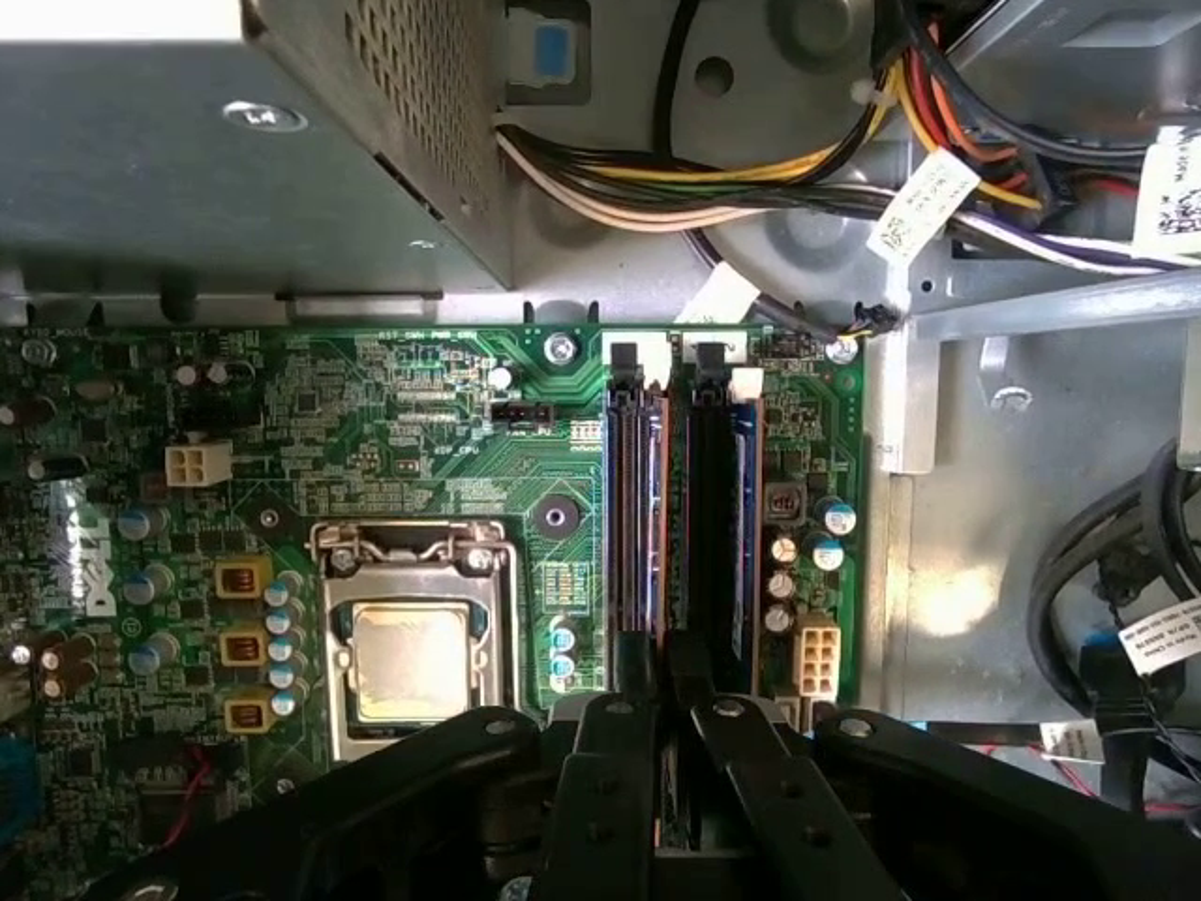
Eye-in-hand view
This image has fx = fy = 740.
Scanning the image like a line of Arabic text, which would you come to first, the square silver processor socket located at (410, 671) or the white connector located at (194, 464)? The square silver processor socket
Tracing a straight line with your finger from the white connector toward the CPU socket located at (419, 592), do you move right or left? Right
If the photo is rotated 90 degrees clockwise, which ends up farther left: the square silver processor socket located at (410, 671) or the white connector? The square silver processor socket
